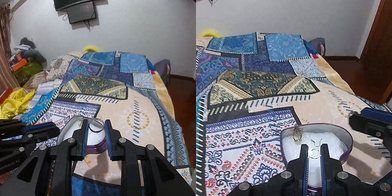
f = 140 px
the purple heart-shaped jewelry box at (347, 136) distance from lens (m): 0.172
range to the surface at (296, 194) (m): 0.062
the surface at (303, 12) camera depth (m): 1.260
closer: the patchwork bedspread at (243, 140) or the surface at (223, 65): patchwork bedspread at (243, 140)
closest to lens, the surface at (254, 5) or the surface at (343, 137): surface at (343, 137)
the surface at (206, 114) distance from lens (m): 0.219
